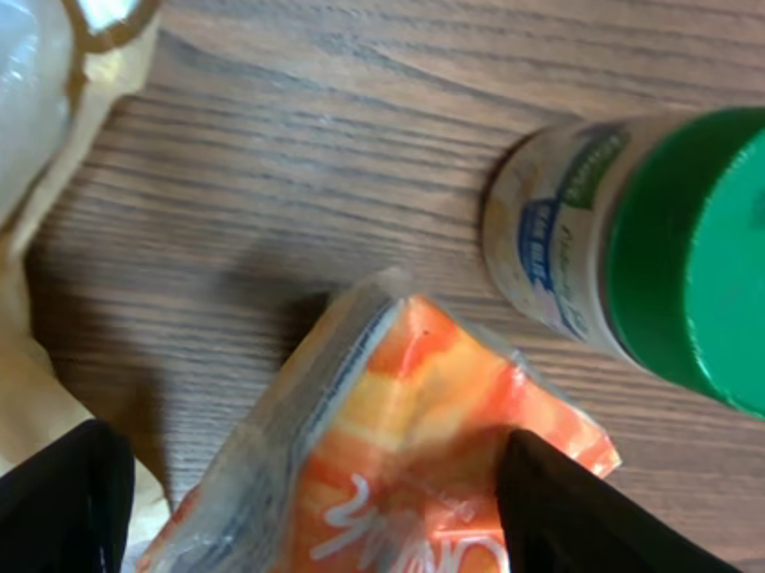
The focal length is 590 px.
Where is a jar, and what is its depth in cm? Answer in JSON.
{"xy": [684, 228], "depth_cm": 11.3}
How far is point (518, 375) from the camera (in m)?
0.09
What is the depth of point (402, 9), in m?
0.18
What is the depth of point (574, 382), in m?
0.21
